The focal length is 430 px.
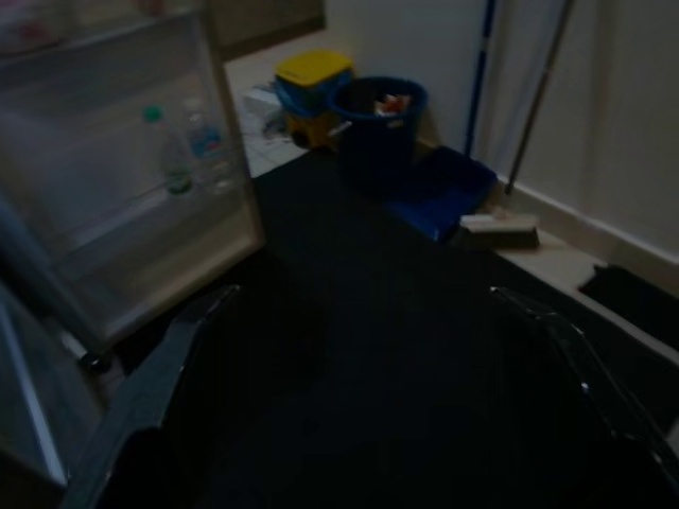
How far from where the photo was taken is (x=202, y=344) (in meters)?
0.081

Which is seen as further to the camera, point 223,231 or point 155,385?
point 223,231

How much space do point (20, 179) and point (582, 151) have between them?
1083 millimetres

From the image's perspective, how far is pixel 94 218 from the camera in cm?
76.5

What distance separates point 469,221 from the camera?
1.085 m

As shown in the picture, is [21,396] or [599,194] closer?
[21,396]

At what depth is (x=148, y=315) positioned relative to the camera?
95.2 centimetres

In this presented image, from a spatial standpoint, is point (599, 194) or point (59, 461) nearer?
point (59, 461)

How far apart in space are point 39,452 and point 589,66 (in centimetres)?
114.4

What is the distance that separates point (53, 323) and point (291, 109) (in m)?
0.949

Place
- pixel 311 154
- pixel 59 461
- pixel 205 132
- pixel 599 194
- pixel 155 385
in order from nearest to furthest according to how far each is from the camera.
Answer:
pixel 155 385, pixel 59 461, pixel 205 132, pixel 599 194, pixel 311 154

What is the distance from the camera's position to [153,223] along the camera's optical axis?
32.04 inches

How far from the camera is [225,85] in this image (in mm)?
804

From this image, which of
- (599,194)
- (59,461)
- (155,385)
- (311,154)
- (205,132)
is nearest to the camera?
(155,385)

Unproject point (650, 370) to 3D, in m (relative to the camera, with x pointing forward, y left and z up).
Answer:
(0.852, -0.616, -0.234)

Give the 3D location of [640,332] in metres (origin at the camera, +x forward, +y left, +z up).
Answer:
(0.908, -0.634, -0.169)

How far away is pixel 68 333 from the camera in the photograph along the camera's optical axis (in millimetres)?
837

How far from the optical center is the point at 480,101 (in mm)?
1102

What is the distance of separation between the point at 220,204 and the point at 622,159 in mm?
869

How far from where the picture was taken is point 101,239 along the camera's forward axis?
0.779 m

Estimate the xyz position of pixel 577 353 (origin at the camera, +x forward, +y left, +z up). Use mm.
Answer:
(76, -42, -18)

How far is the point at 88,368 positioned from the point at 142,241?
12.38 inches

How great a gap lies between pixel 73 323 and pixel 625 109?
1165 mm
